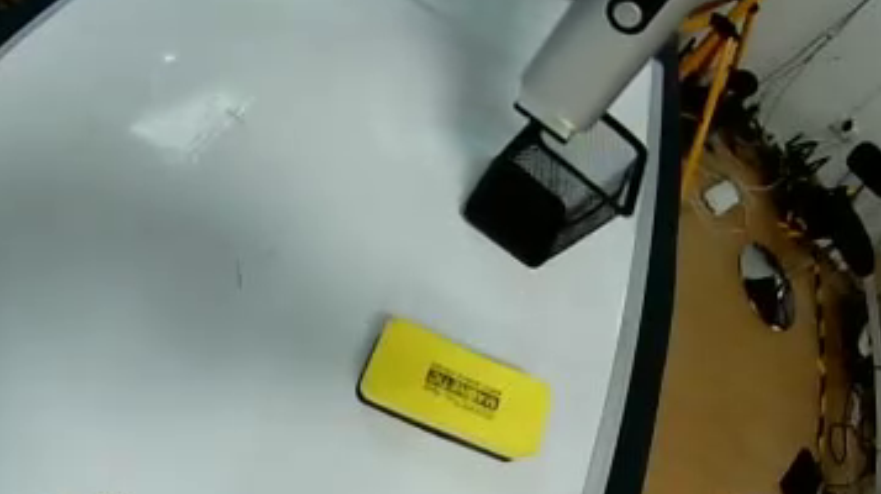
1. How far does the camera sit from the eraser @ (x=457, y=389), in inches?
11.5
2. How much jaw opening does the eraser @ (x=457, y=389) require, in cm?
5.2
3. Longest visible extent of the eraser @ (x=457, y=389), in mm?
111
